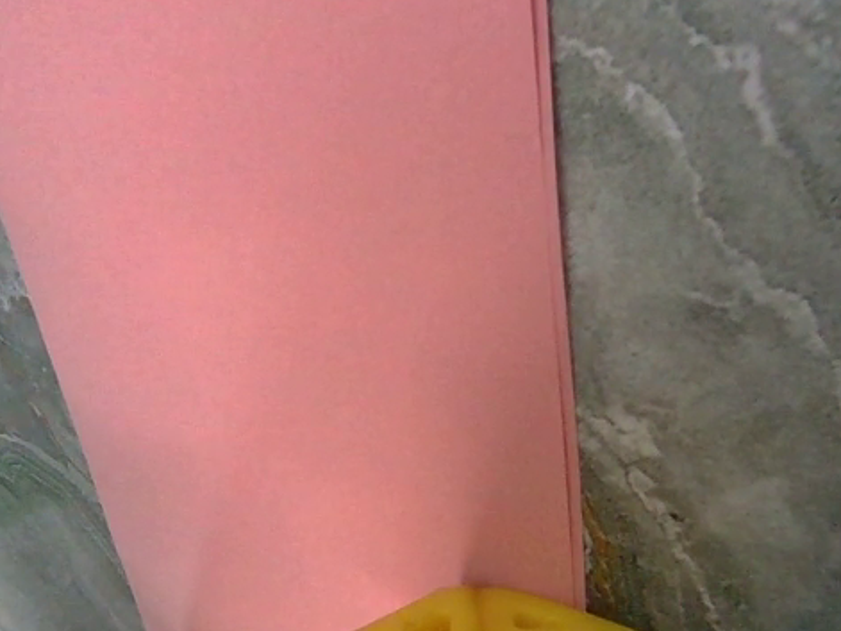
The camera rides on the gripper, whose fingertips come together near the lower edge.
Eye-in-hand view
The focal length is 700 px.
(1) Report the horizontal and vertical correction that brings the gripper in line with the paper near (265,142). In cm, please. A rough figure will do. Tell me briefly.
Solution: Just 3 cm to the left and 6 cm up.
(2) Can you confirm the marble near (806,113) lies to the right of the end effector? Write 1 for yes and 0 for no.
Solution: 1
(3) Is moving up or moving down in the wrist cam view what aims the gripper at the marble near (806,113)? Answer in a sentence.
Solution: That's a move up.
(4) How far away does the paper near (265,142) sit from the point where this was shot (cm)? A rough figure will do. Answer in a sentence.
Solution: That's 8 cm.
